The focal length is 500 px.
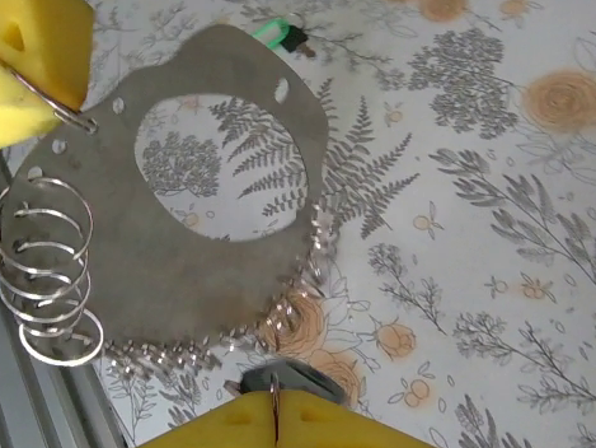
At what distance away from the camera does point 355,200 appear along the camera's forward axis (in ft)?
0.958

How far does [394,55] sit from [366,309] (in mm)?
170

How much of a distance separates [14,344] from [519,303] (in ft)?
1.016

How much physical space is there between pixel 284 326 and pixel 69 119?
184 mm

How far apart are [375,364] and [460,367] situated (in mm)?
40

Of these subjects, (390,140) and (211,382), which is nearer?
(211,382)

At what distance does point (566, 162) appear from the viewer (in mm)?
266

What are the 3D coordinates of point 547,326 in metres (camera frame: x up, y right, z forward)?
(-0.048, 0.116, 0.236)

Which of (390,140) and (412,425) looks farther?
(390,140)

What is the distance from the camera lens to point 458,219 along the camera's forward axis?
0.885ft

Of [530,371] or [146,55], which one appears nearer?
[530,371]

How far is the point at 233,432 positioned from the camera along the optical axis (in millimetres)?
73

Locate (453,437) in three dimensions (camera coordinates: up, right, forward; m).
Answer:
(-0.097, 0.070, 0.227)

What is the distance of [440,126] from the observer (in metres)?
0.296

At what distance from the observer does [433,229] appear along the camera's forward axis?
0.271 m

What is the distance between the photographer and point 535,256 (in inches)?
9.86

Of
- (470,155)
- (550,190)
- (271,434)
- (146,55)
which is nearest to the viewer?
(271,434)

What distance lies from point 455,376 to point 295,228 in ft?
0.386

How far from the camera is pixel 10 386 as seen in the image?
1.007 ft

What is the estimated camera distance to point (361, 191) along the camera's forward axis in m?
0.293

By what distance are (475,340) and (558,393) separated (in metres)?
0.040

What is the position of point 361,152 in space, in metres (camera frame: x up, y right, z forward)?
(0.043, 0.038, 0.304)

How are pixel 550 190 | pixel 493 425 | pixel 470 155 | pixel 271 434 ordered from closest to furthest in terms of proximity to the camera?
pixel 271 434, pixel 493 425, pixel 550 190, pixel 470 155
